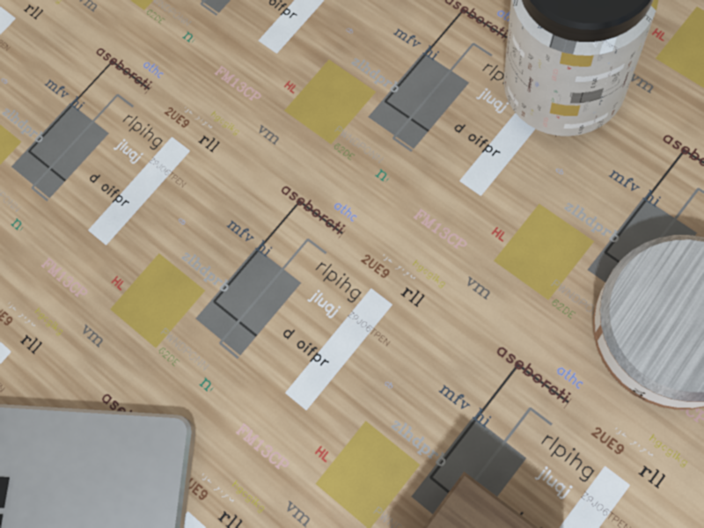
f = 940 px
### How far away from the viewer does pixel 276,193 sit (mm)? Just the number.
542

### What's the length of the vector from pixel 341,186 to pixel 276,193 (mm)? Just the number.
37

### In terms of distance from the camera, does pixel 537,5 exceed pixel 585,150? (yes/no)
No.

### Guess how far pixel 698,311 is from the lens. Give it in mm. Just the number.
460

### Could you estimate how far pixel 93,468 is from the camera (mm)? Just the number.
494

